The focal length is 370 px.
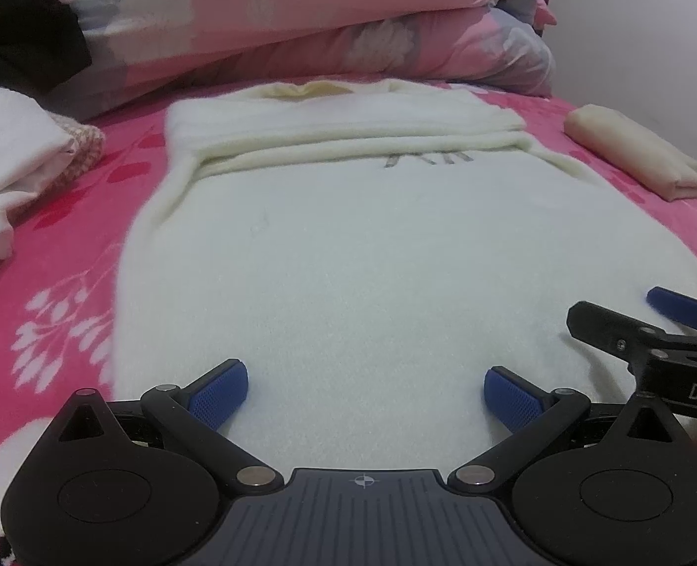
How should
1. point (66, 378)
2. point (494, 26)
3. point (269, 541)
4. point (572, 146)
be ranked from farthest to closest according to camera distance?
1. point (494, 26)
2. point (572, 146)
3. point (66, 378)
4. point (269, 541)

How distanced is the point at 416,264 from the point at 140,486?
177 millimetres

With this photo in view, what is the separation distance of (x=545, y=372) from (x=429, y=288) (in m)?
0.07

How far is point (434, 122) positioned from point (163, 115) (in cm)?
35.5

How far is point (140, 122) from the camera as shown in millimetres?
412

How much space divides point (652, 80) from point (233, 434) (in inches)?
67.27

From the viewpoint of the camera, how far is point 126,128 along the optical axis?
0.40 m

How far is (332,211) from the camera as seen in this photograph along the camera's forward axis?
24.5 centimetres

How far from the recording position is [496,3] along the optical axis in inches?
25.54

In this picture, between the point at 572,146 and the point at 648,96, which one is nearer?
the point at 572,146

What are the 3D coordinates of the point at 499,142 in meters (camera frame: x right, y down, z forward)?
(0.166, -0.156, 0.369)

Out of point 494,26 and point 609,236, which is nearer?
point 609,236

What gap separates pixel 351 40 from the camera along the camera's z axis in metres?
0.53

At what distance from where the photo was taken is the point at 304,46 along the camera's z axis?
519 millimetres

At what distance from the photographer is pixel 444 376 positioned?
0.496 feet

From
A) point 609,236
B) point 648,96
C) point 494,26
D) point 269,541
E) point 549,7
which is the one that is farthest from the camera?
point 549,7

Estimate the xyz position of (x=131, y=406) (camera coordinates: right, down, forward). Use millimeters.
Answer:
(-59, 33, 85)

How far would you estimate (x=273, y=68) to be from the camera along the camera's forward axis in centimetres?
53.8

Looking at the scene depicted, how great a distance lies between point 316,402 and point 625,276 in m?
0.22

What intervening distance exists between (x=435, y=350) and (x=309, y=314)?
0.199 ft

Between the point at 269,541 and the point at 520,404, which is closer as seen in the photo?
the point at 269,541

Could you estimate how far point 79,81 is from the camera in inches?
13.88

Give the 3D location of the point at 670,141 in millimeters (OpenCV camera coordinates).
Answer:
(1216, -544, 941)
